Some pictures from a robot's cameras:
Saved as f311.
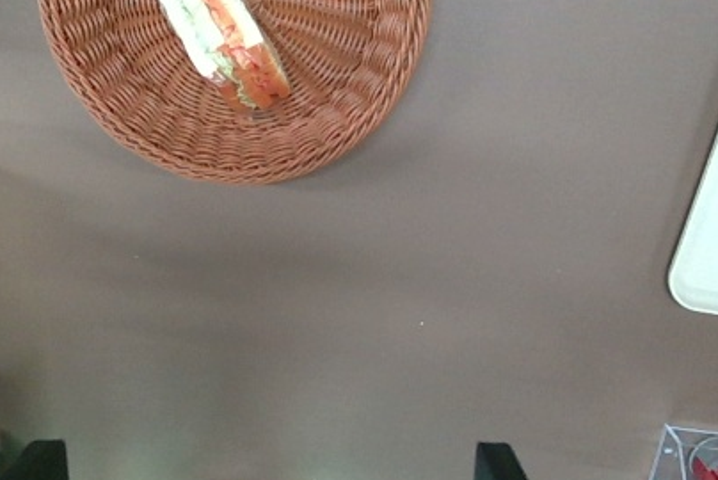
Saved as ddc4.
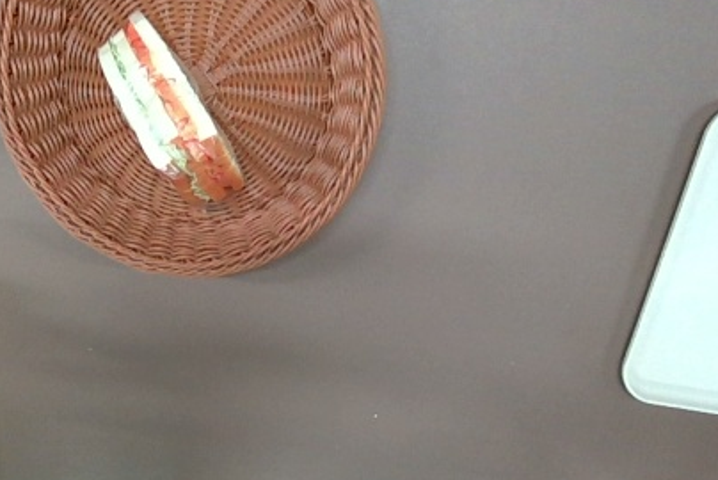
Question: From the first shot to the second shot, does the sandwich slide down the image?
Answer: Yes.

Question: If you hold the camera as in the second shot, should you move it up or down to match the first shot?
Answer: Down.

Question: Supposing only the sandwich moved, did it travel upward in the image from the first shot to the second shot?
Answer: No.

